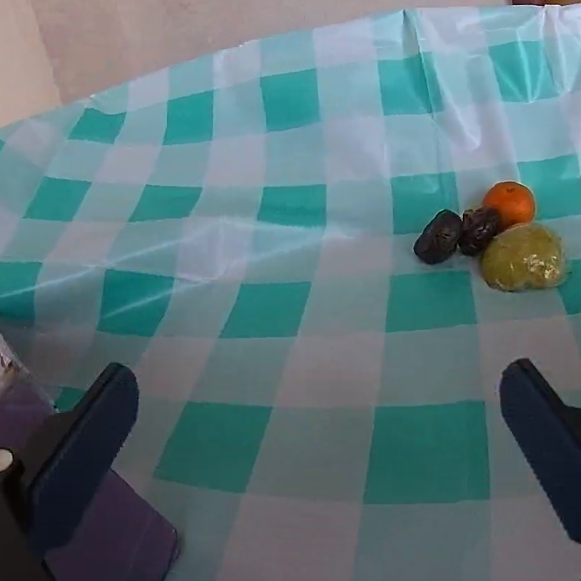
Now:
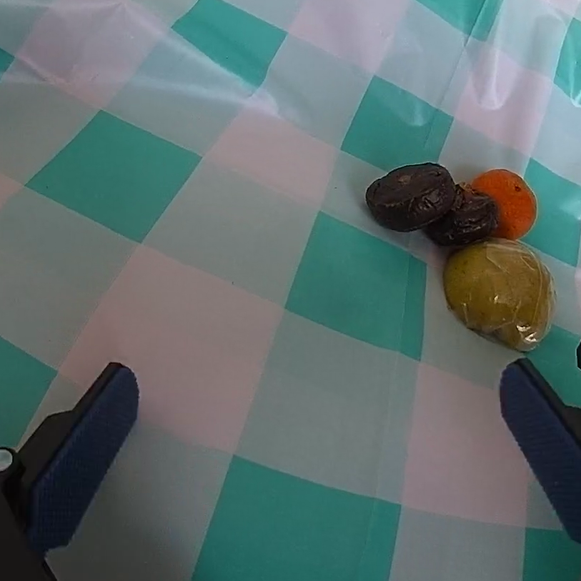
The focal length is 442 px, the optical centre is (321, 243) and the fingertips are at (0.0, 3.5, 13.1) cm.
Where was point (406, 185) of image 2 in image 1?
[430, 233]
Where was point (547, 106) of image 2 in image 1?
[507, 120]
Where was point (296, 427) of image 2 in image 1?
[410, 383]
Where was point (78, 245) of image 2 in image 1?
[262, 351]
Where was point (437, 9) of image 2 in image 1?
[403, 110]
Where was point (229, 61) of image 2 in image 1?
[300, 221]
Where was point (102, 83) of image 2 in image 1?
[234, 268]
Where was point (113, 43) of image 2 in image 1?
[229, 244]
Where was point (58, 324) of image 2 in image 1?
[265, 388]
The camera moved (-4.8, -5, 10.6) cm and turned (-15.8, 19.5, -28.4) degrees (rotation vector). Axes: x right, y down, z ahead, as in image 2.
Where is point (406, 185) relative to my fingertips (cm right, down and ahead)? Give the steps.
Match in image 1: (430, 233)
Lens distortion: small
Without the rotation = (430, 233) rotated by (15.8, -19.5, 28.4) degrees = (305, 130)
Parallax in x = 305 - 406 = -101 px
Pixels from centre = 305 - 321 = -16 px
Depth = (focal length * move right - pixels from centre * move ahead) / parallax = (442 * (-4.8) - (-16) * 10.6) / (-101) = (-2121.6 - (-169.6)) / (-101) = -1952 / (-101) = 19.3 cm
Right of the camera = (x - centre x) * depth / focal length = (406 - 321) * 19.3 / 442 = 3.7 cm
Down from the camera = (y - centre y) * depth / focal length = (185 - 243) * 19.3 / 442 = -2.5 cm
From the fingertips = (right, down, depth) - fingertips = (3.7, -2.5, 19.3) - (0.0, 3.5, 13.1) = (3.7, -6.0, 6.2) cm
Between the fingers? no
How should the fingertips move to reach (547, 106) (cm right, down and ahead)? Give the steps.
Match in image 1: (507, 120)
Lens distortion: large, but it has little effect on this depth
Without the rotation = (507, 120) rotated by (15.8, -19.5, 28.4) degrees = (424, 71)
Parallax in x = 424 - 547 = -123 px
Pixels from centre = 424 - 321 = 103 px
Depth = (focal length * move right - pixels from centre * move ahead) / parallax = (442 * (-4.8) - 103 * 10.6) / (-123) = (-2121.6 - 1091.8) / (-123) = -3213.4 / (-123) = 26.1 cm
Right of the camera ≈ 15.3 cm
Down from the camera ≈ -9.3 cm
From the fingertips = (right, down, depth) - fingertips = (15.3, -9.3, 26.1) - (0.0, 3.5, 13.1) = (15.3, -12.8, 13.0) cm
Between the fingers? no
